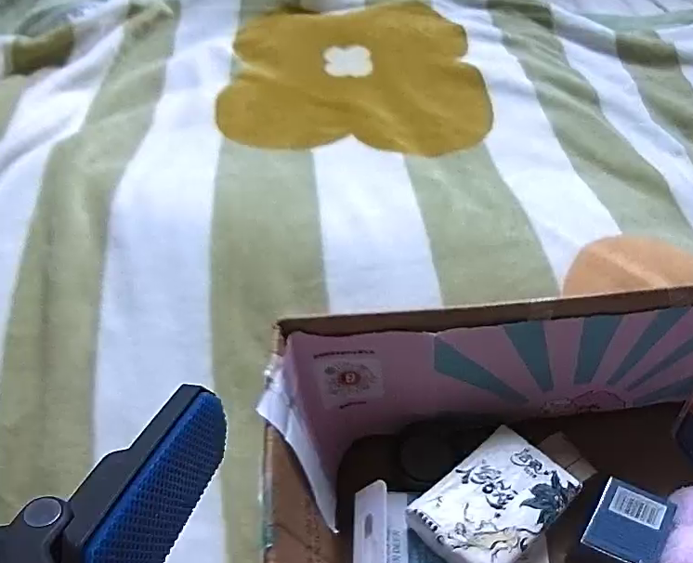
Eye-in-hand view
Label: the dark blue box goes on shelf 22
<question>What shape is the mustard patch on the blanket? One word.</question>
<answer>Flower</answer>
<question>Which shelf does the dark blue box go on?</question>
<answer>Shelf 22</answer>
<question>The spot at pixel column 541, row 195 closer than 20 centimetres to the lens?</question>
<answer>Nope</answer>
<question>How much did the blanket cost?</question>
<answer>Can't tell from the photo</answer>
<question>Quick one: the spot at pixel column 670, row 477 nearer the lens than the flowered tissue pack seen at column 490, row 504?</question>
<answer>Nope</answer>
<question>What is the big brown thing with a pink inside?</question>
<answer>A cardboard box</answer>
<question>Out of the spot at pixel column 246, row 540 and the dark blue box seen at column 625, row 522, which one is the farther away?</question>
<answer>The spot at pixel column 246, row 540</answer>
